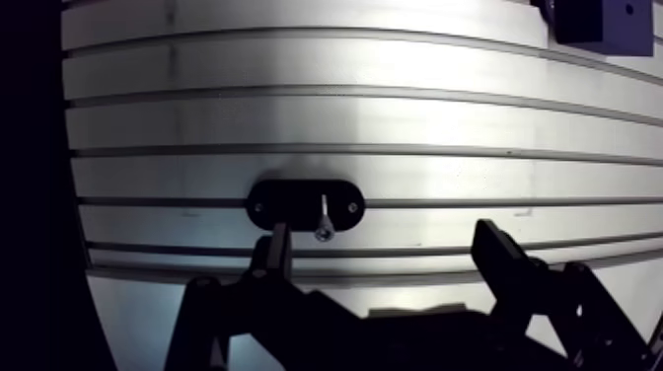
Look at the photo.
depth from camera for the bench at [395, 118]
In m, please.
0.319 m
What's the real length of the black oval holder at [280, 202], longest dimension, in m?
0.107 m
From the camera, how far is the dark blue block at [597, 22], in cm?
22.9 cm
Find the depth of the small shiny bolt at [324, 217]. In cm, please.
30.0 cm
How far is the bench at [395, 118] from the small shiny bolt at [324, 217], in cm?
10.5 cm
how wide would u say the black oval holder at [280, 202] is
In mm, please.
44 mm
